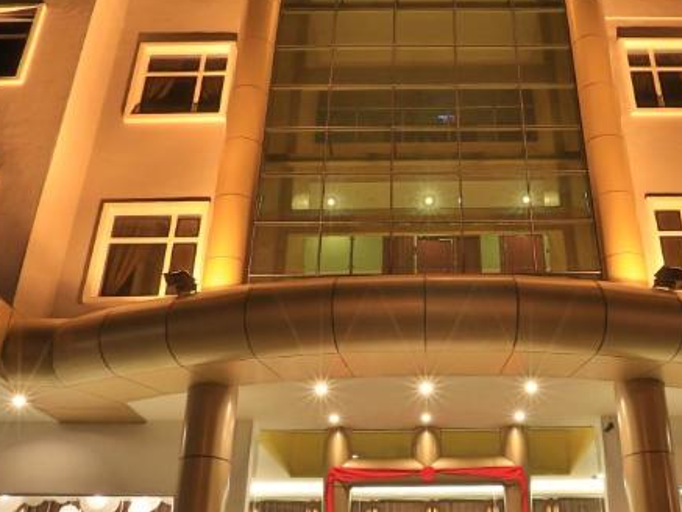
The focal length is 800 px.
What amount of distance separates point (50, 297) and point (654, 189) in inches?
405

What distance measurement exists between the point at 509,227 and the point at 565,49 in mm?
4380

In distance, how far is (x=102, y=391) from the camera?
12226mm

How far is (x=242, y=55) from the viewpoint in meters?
15.0

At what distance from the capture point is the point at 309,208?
14.0 meters

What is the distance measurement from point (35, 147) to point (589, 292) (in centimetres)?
931

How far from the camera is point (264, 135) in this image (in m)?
14.4

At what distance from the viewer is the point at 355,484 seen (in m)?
13.9

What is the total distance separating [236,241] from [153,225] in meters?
2.19

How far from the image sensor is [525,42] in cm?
1597

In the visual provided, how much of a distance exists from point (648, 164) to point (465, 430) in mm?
5794

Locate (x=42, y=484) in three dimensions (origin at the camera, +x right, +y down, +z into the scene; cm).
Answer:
(-494, 385, 1405)

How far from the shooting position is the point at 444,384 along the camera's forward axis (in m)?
12.0

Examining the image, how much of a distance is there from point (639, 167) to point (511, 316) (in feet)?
18.6

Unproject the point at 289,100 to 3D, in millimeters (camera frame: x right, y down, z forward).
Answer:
(-905, -2892, 15270)

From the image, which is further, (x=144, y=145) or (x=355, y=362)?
(x=144, y=145)

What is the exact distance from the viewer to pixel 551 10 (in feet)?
53.2

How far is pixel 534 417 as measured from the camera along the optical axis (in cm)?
1362

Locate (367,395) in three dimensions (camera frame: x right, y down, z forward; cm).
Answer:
(45, 218, 1250)

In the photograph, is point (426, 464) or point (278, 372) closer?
point (278, 372)

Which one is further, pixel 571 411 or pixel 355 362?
pixel 571 411
